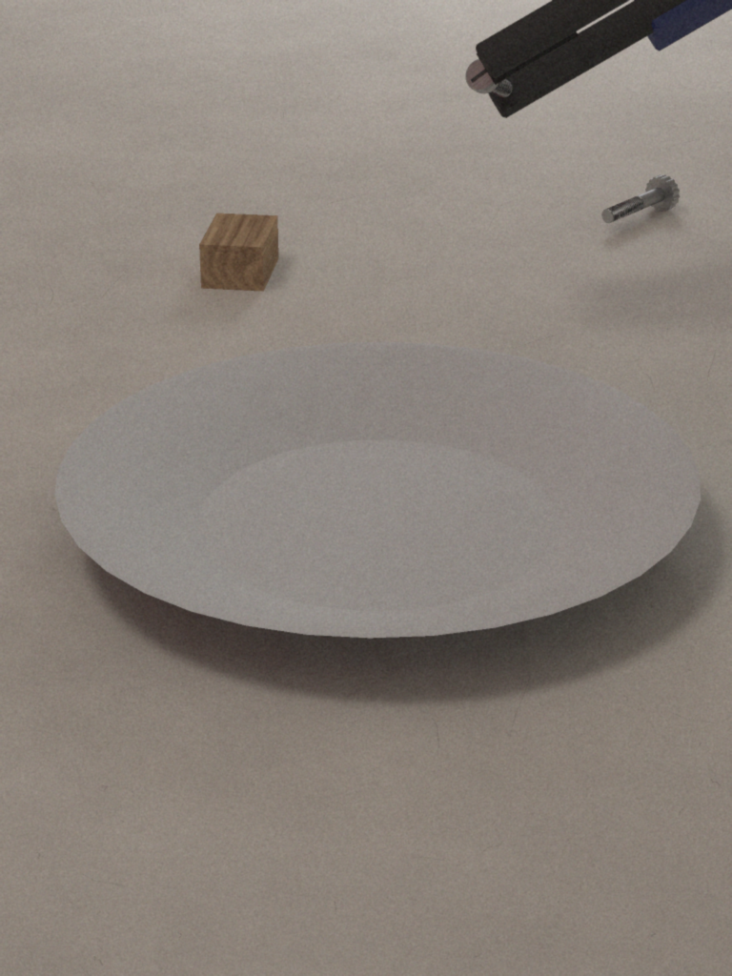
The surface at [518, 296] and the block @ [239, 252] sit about 104 millimetres from each other.
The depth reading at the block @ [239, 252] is 841 millimetres.
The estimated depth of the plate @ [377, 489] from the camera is 696 millimetres.
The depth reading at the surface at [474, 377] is 740 millimetres.
